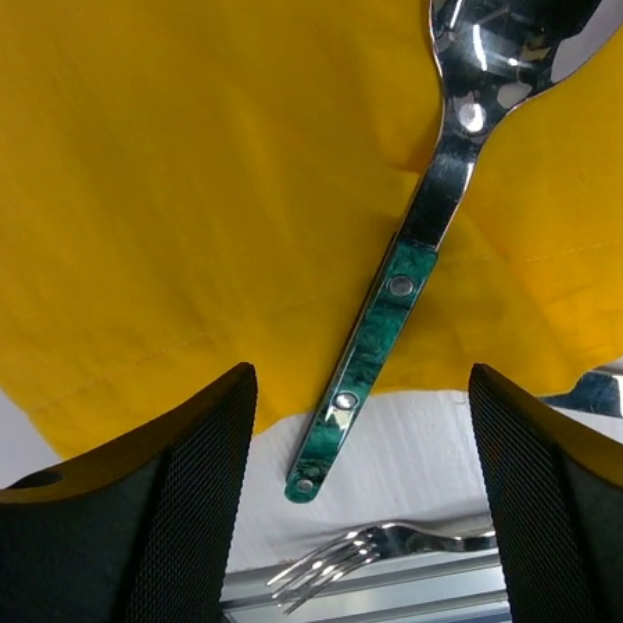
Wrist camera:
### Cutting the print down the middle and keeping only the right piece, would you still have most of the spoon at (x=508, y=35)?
yes

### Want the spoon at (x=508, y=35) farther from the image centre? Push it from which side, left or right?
left

